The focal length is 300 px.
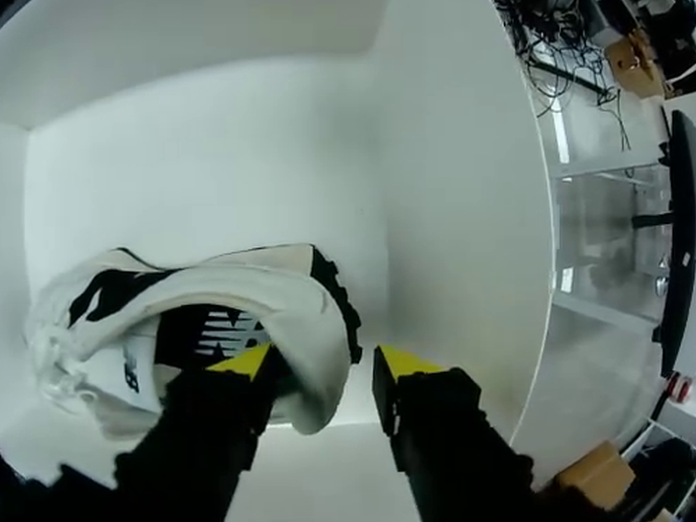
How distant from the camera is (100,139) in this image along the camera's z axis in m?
0.165

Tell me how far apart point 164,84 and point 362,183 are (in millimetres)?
179

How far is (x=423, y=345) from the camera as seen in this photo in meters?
0.161

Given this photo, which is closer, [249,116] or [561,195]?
[249,116]

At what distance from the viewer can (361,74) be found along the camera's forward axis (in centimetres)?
18.5

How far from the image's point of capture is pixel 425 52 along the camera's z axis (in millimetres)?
106

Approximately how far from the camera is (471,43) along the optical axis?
7.5 cm

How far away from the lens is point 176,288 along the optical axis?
0.376ft

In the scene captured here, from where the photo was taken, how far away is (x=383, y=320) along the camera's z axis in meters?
0.209

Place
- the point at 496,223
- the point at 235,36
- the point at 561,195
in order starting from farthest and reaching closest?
the point at 561,195
the point at 235,36
the point at 496,223

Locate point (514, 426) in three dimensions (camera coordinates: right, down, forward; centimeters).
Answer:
(5.9, 5.8, 7.8)

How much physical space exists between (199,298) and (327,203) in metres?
0.110

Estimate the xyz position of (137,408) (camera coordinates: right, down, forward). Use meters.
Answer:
(-0.109, 0.082, 0.111)

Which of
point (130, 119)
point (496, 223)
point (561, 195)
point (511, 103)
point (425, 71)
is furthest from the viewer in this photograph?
point (561, 195)

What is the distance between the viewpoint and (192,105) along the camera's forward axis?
0.174 m

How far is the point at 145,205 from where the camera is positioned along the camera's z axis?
0.180 metres

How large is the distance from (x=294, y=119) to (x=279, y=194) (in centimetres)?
5.5

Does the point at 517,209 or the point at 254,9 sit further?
the point at 254,9

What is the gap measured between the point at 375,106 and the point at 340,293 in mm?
134

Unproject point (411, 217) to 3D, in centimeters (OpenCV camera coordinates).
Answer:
(3.6, -2.4, 16.1)

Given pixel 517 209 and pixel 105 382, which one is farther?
pixel 105 382

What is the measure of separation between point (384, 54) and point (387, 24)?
22mm

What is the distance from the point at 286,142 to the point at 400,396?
0.560 ft
